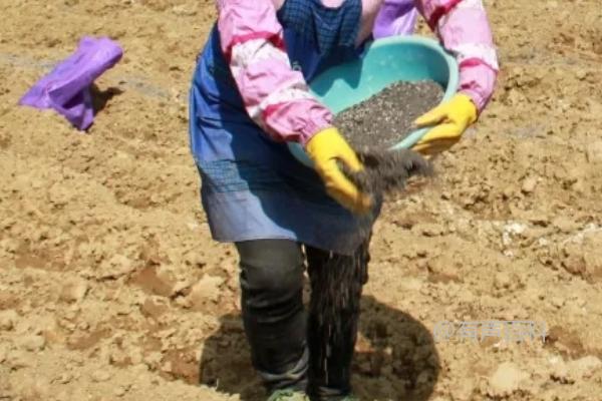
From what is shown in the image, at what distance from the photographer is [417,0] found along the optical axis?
3.90 metres

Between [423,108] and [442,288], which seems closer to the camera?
[423,108]

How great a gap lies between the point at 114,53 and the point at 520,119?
198cm

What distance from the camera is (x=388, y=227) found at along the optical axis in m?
6.01

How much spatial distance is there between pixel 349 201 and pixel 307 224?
524 millimetres

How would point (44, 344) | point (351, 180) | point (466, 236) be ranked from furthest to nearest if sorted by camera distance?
point (466, 236) > point (44, 344) > point (351, 180)

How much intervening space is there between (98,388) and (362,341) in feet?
3.46

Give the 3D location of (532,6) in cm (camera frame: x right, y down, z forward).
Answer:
(125, -105, 874)

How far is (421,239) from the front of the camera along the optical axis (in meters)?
5.89

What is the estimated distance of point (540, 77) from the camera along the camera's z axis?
7436mm

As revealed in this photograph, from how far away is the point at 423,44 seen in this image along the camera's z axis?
12.8 feet

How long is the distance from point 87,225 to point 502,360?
1.81m

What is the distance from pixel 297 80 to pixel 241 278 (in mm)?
733

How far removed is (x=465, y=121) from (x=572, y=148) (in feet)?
10.2

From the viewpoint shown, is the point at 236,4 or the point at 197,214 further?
the point at 197,214

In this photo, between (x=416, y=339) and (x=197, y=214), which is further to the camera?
(x=197, y=214)

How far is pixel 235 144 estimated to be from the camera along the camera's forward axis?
3867mm

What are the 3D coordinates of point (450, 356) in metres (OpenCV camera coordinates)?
(0.46, 0.48, 4.97)

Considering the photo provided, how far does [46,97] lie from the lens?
24.1 feet

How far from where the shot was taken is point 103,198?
6.29 m

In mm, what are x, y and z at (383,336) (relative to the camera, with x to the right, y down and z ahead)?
(262, 431, 5141)

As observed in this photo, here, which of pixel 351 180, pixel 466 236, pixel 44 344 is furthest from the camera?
pixel 466 236

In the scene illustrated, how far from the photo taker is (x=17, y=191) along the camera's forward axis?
6302mm
